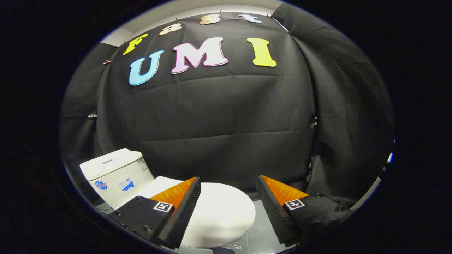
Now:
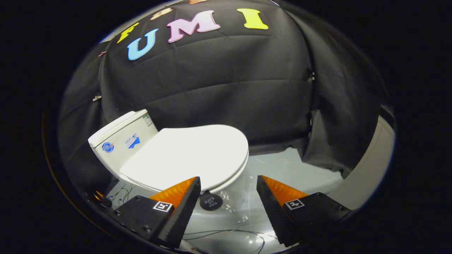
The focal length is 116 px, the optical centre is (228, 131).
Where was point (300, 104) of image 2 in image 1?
[301, 151]
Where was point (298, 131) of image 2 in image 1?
[297, 177]
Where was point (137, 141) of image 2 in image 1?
[131, 185]
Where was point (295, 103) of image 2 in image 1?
[296, 151]
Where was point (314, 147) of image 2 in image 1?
[312, 189]
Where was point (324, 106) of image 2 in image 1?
[324, 150]
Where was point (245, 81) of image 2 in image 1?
[249, 132]
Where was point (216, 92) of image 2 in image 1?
[217, 143]
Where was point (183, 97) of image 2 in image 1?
[181, 143]
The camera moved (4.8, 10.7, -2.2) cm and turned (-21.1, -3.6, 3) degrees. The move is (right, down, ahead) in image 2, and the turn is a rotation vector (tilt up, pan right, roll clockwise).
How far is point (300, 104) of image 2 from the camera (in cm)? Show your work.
In image 1: (301, 151)
Lens distortion: too large to triangulate
Depth ≈ 69.6 cm
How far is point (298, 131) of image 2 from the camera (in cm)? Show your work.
In image 1: (297, 177)
Lens distortion: too large to triangulate
Depth ≈ 82.6 cm
